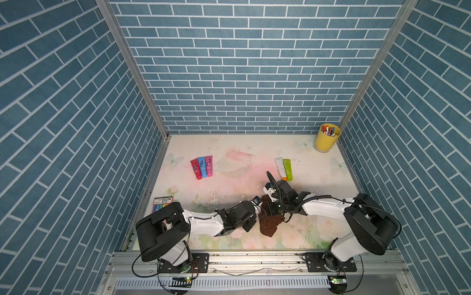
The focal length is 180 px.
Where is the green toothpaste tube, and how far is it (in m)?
(287, 162), 1.078 m
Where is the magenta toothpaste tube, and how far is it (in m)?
(208, 159), 1.081 m
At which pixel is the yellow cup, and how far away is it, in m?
(328, 133), 1.095 m
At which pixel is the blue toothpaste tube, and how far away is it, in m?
(201, 160), 1.080 m
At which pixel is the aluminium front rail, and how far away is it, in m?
(245, 264), 0.769 m
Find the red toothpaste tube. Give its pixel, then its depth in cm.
(195, 163), 106.1 cm
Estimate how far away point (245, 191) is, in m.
0.97
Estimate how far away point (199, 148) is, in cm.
116.7
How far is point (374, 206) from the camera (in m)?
0.48
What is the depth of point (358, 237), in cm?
47.4
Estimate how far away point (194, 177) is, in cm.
101.5
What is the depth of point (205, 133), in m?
1.27
